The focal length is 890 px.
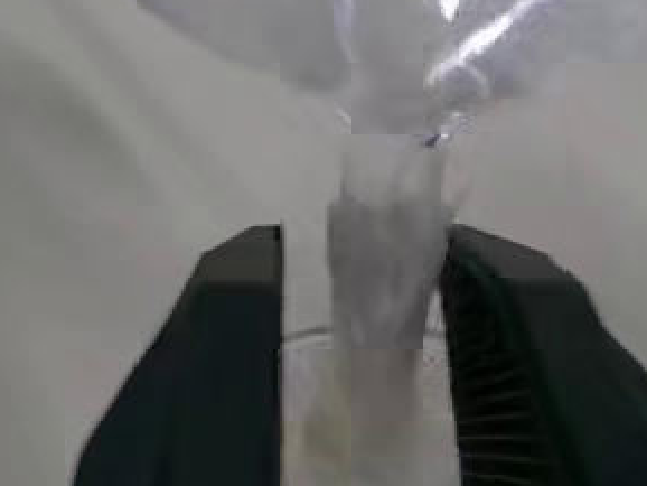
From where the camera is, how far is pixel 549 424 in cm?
6.7

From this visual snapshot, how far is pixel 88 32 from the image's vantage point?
0.690ft

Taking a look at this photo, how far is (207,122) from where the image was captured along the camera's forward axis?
0.633 feet

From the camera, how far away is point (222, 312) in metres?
0.076

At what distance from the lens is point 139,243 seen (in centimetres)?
17.2

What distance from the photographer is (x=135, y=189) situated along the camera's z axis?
182 mm

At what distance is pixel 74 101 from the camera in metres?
0.198

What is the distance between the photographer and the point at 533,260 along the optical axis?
3.37 inches

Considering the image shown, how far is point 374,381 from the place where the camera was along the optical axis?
0.331 feet
